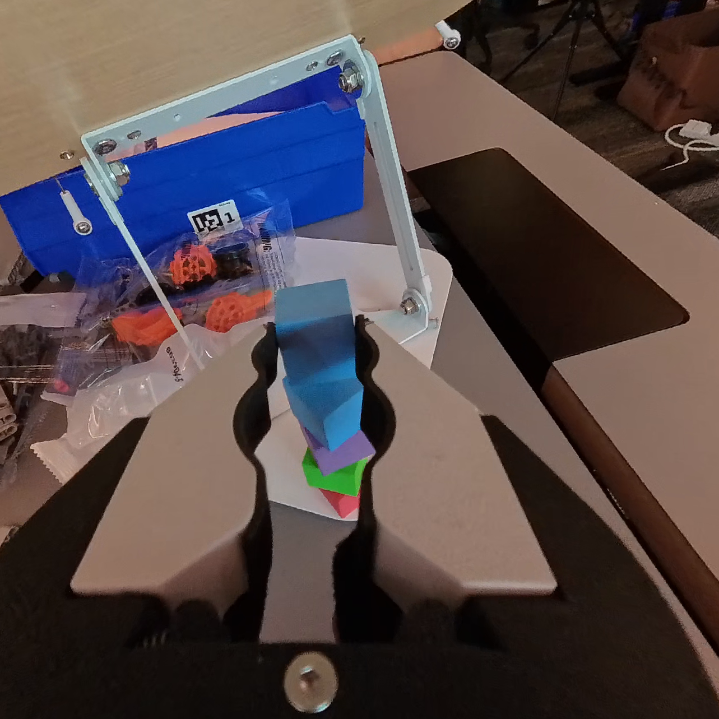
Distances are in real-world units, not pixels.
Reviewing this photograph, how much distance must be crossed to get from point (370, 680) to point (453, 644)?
1.2cm

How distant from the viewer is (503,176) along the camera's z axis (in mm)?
433

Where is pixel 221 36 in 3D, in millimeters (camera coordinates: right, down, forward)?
(-54, -124, 172)

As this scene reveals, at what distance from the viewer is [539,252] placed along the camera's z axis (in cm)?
36.2

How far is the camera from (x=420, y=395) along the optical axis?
0.333 feet

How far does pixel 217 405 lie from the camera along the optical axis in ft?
0.306

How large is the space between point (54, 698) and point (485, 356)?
0.283 m

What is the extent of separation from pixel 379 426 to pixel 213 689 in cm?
6.1

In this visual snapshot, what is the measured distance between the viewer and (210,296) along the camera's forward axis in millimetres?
327

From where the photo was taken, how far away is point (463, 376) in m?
0.293

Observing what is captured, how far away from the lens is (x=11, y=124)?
0.154m

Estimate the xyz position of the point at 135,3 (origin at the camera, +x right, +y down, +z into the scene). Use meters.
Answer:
(-0.070, -0.110, 0.136)

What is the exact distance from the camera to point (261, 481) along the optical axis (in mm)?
77

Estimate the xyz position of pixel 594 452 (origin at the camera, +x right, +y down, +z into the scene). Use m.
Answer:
(0.128, 0.052, 0.264)

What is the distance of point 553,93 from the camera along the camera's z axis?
84.16 inches
